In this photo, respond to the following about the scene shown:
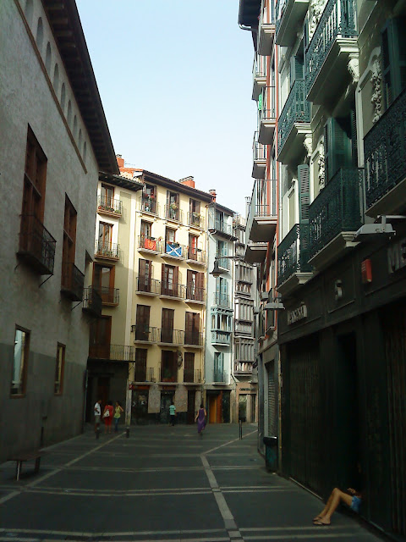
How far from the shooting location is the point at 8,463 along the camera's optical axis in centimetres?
1551

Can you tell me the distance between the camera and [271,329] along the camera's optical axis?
18.5m

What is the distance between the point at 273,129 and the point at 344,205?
36.3 feet

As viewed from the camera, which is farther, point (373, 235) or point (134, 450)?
point (134, 450)

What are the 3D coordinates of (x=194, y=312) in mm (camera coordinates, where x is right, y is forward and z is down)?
(-769, 51406, 3626)

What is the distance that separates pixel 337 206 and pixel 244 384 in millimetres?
46274

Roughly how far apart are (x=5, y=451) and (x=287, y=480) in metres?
7.27

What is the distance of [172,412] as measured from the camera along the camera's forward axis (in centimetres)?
4284

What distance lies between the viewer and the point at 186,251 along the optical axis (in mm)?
51312

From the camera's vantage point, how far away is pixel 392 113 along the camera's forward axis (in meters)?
7.57

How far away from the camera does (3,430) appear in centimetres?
1516

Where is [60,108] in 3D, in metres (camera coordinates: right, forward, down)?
(-5.22, 21.73, -5.93)

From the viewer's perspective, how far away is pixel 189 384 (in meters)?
49.2

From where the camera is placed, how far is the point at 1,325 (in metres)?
14.8

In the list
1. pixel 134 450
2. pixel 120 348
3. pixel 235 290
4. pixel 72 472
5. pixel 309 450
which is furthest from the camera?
pixel 235 290

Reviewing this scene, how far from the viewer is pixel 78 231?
26.5 meters

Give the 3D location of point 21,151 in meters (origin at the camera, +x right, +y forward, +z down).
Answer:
(-4.99, 16.33, -3.29)

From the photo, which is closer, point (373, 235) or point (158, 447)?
point (373, 235)

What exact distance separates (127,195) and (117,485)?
1411 inches

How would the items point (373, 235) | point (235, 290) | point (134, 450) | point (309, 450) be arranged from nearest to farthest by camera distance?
point (373, 235) < point (309, 450) < point (134, 450) < point (235, 290)

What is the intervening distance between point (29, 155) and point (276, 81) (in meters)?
8.13

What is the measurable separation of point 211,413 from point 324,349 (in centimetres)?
4211

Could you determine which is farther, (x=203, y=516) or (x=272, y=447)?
(x=272, y=447)
